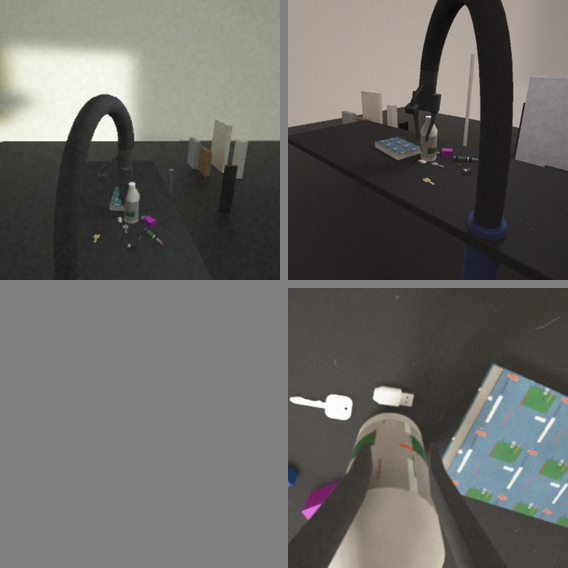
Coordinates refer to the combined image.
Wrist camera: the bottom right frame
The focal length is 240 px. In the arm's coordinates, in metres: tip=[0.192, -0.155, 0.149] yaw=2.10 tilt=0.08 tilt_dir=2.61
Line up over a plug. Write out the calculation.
Plug: pixel (392, 397)
Going straight down, the gripper lands at: (398, 405)
Offset right in the picture ≈ -0.005 m
Offset up in the picture ≈ 0.007 m
Picture right, in the arm's axes = (cos(yaw), sin(yaw)) = (cos(2.10), sin(2.10)) = (-0.505, 0.863)
Picture up, in the arm's axes = (-sin(yaw), cos(yaw)) = (-0.863, -0.505)
Move = offset right * picture right + offset up * picture up = -0.005 * (-0.505, 0.863) + 0.007 * (-0.863, -0.505) = (-0.004, -0.008) m
Target = tip + move = (0.192, -0.155) + (-0.004, -0.008) = (0.188, -0.163) m
Distance to move = sqrt((-0.004)^2 + (-0.008)^2) = 0.009 m
Lined up to begin with (within 0.02 m)? 0.009 < 0.02, so yes
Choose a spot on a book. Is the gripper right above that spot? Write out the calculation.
Book: pixel (543, 452)
Going straight down, the gripper lands at: (398, 405)
Offset right in the picture ≈ 0.138 m
Offset up in the picture ≈ -0.049 m
Picture right, in the arm's axes = (cos(yaw), sin(yaw)) = (cos(2.10), sin(2.10)) = (-0.505, 0.863)
Picture up, in the arm's axes = (-sin(yaw), cos(yaw)) = (-0.863, -0.505)
Move = offset right * picture right + offset up * picture up = 0.138 * (-0.505, 0.863) + (-0.049) * (-0.863, -0.505) = (-0.027, 0.144) m
Target = tip + move = (0.192, -0.155) + (-0.027, 0.144) = (0.165, -0.011) m
Distance to move = sqrt((-0.027)^2 + 0.144^2) = 0.147 m
Lined up (within 0.02 m)? 0.147 >= 0.02, so no
